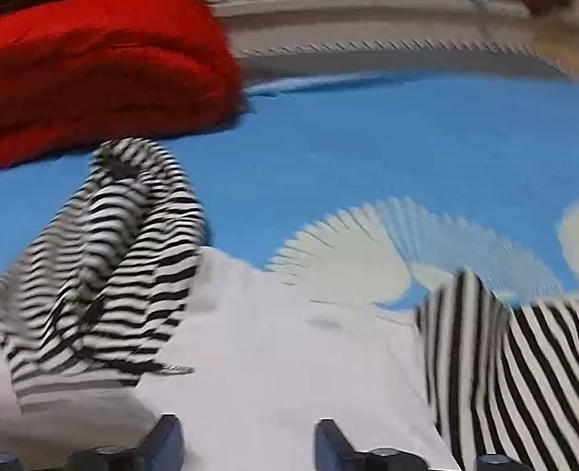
deeper of pixel x=440, y=396 and pixel x=281, y=172:
Pixel x=281, y=172.
camera range to pixel x=189, y=308:
0.390 meters.
distance from pixel x=281, y=172 to pixel x=189, y=308:
0.271 meters.
